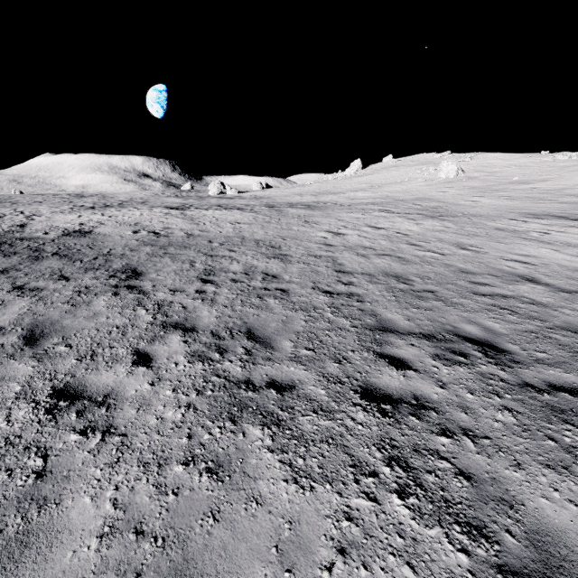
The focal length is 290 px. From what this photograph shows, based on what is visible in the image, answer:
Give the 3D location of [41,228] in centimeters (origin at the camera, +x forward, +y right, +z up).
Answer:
(1744, -1490, 368)

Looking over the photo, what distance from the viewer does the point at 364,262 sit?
10844mm

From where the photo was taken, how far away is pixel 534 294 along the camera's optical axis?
7.91m

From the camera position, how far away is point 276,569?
2.12 meters

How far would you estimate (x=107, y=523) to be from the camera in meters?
2.38

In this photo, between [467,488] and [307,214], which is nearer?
[467,488]

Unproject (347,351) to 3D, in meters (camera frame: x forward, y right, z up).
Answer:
(5.00, 1.01, -1.09)

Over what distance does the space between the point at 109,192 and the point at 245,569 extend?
255ft

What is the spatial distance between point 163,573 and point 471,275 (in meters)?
10.4

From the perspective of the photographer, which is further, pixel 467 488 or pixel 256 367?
pixel 256 367

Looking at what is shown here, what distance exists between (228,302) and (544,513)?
606 centimetres

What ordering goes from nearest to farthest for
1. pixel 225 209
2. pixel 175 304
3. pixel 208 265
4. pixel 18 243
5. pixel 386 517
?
pixel 386 517, pixel 175 304, pixel 208 265, pixel 18 243, pixel 225 209

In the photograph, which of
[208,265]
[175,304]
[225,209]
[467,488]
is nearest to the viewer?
[467,488]

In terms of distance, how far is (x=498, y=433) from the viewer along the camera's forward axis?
133 inches

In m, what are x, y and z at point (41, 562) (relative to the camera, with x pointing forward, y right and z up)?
(2.12, -1.82, -2.01)

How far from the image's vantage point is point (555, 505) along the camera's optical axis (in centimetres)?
261

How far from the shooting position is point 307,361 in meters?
4.68

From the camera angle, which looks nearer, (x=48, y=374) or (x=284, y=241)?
(x=48, y=374)

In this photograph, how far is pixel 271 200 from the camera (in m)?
40.3

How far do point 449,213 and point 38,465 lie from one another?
80.9ft

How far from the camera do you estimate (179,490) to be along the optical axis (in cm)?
265

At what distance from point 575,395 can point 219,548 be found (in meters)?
4.95

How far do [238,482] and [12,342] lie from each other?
4960 millimetres
